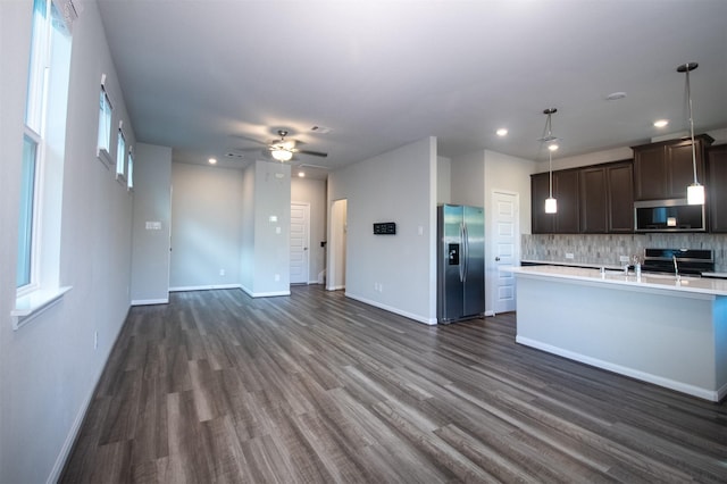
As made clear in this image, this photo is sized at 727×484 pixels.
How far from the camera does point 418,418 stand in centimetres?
234

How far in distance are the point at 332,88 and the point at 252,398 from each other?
3058 mm

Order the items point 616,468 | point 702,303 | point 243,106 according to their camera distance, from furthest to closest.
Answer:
point 243,106
point 702,303
point 616,468

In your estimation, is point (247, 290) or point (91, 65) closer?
point (91, 65)

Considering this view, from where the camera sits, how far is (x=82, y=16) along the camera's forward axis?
2006mm

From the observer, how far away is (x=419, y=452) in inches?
77.4

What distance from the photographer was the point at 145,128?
488cm

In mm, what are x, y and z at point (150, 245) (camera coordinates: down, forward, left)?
(72, 5867, 3843)

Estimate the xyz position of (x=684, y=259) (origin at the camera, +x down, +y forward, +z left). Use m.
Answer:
(0.25, 4.65, -4.59)

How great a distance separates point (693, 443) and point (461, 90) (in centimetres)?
340

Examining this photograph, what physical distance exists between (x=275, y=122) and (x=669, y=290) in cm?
468

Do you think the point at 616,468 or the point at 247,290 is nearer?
the point at 616,468

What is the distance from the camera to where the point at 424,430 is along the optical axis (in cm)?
220

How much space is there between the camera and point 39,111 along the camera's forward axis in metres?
1.68

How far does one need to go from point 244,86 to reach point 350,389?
126 inches

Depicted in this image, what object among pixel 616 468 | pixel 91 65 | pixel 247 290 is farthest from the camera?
pixel 247 290

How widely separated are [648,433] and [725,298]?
62.0 inches

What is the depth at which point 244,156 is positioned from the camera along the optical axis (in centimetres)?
648

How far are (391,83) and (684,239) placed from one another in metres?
4.98

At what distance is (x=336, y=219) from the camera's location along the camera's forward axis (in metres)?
8.12

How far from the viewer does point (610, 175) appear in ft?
17.4

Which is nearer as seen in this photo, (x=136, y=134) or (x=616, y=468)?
(x=616, y=468)

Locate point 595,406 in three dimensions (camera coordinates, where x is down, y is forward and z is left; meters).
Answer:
(1.30, 2.57, -1.83)
